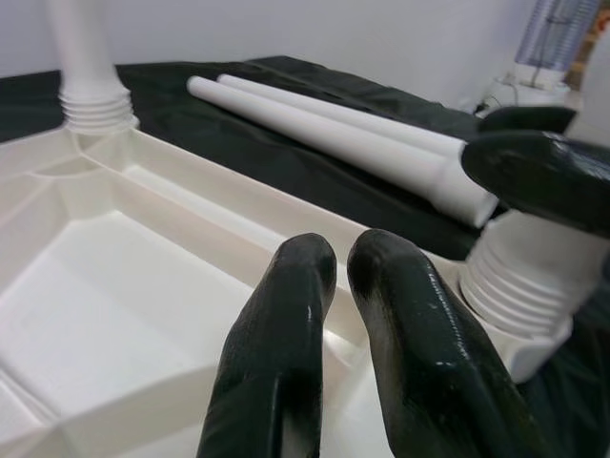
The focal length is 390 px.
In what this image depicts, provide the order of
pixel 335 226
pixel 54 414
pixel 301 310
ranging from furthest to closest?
pixel 335 226
pixel 54 414
pixel 301 310

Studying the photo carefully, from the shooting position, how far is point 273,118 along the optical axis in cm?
41.1

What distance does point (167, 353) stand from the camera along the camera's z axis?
0.581 feet

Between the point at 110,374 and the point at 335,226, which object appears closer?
the point at 110,374

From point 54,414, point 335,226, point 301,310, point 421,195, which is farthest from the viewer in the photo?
point 421,195

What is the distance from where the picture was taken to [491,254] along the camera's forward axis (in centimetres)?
19.0

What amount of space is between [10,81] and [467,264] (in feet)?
1.633

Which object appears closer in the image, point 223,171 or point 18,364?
point 18,364

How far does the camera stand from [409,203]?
318 mm

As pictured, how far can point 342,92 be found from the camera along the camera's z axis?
0.563 metres

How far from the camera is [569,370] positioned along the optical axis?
20.1 centimetres

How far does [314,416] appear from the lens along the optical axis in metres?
0.062

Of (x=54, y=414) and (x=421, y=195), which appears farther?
(x=421, y=195)

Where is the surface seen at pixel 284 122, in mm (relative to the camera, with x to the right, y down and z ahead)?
(-24, -110, 403)

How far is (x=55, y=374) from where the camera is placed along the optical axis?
0.166 meters

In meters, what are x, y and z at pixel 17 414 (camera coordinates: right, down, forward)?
(-0.115, 0.075, 0.149)

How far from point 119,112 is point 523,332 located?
313 mm

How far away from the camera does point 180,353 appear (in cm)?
17.8

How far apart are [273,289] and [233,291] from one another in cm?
15.5

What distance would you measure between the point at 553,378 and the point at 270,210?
0.191 metres

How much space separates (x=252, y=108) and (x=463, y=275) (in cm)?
31.0

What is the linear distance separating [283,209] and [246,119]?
0.704 feet

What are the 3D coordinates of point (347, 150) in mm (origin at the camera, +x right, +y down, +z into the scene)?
(38, -72, 361)
